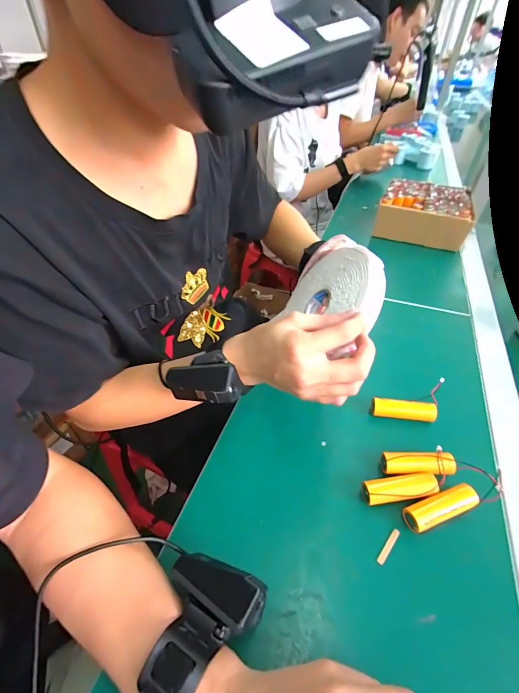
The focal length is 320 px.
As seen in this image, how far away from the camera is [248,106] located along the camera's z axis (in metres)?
0.155

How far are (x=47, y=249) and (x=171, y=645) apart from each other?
1.018ft

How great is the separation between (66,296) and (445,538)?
0.442 metres

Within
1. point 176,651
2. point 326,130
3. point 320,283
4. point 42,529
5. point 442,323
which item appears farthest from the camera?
point 326,130

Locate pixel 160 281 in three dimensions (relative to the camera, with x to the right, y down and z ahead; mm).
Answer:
(-115, -75, 371)

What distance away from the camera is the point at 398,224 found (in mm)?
717

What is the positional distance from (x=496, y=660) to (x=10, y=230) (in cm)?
51.2

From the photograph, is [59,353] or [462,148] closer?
[59,353]

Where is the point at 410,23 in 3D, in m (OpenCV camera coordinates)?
(0.624, -1.334, 1.324)

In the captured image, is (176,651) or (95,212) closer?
(176,651)

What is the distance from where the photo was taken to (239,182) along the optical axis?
18.57 inches

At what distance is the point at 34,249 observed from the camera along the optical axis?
27.1 cm

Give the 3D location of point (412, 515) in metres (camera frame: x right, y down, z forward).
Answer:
(0.142, 0.156, 0.296)

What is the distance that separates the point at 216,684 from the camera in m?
0.196

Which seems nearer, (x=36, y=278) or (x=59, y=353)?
(x=36, y=278)

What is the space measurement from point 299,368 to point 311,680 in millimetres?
197

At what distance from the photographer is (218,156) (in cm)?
40.1

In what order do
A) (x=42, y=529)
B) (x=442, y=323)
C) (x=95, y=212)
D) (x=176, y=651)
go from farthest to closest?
(x=442, y=323), (x=95, y=212), (x=42, y=529), (x=176, y=651)

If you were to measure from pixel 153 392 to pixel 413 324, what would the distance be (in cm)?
41.3

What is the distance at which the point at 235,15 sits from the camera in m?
0.163

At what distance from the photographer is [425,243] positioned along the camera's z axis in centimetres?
71.0

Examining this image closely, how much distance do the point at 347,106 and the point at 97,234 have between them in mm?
1465

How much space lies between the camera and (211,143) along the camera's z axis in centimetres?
37.7
